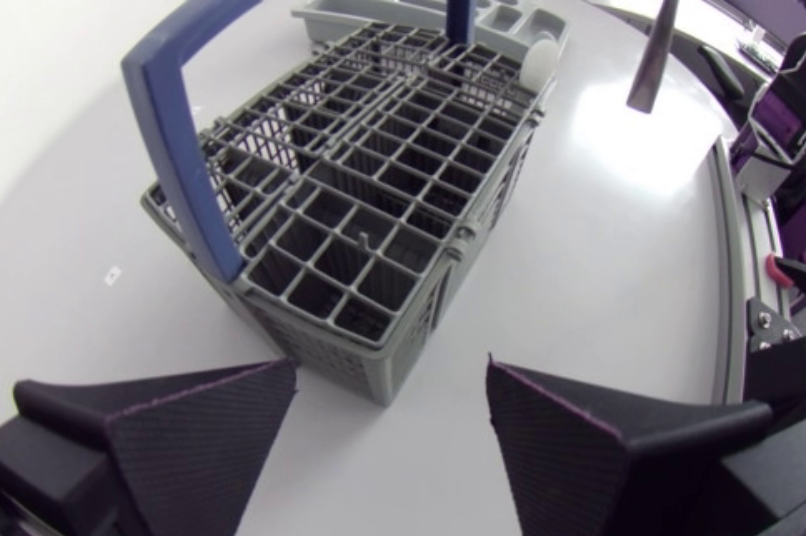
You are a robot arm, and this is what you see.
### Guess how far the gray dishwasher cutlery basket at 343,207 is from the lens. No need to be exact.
0.15 meters

